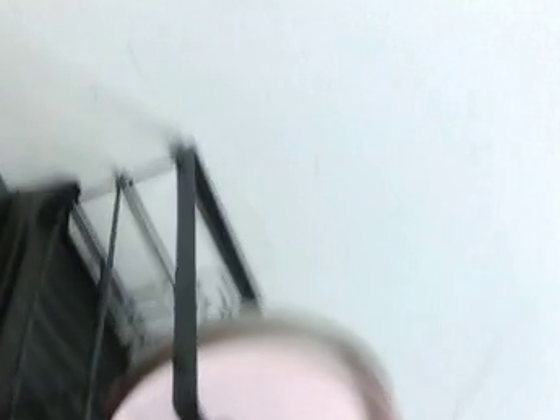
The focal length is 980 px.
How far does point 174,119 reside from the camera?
2.256ft

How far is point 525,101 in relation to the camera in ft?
2.31

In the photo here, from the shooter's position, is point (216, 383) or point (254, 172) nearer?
point (216, 383)

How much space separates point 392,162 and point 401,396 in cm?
22.0

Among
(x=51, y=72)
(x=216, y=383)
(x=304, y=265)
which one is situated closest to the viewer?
(x=216, y=383)

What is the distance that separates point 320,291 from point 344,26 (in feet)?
0.69

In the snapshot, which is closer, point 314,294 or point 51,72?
point 51,72

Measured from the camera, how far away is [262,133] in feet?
2.29

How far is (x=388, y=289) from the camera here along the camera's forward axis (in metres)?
0.77

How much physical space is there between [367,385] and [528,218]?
22.2cm

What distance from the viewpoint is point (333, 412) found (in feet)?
1.99

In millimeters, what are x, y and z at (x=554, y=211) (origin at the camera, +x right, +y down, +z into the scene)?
(202, 2, 749)

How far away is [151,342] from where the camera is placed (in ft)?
2.53

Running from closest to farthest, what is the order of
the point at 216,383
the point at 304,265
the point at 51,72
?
the point at 216,383 → the point at 51,72 → the point at 304,265

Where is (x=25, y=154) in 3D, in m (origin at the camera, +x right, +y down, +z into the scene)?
(-0.181, -0.040, 0.690)

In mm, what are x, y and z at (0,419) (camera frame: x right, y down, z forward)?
(-135, 101, 460)

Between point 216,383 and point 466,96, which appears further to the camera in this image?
point 466,96

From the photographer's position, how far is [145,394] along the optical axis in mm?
564

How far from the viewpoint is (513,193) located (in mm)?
738

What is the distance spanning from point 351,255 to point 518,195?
0.13 meters

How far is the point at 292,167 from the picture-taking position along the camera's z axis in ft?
2.34

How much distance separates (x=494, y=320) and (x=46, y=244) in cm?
36.7

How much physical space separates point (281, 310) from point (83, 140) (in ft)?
0.68
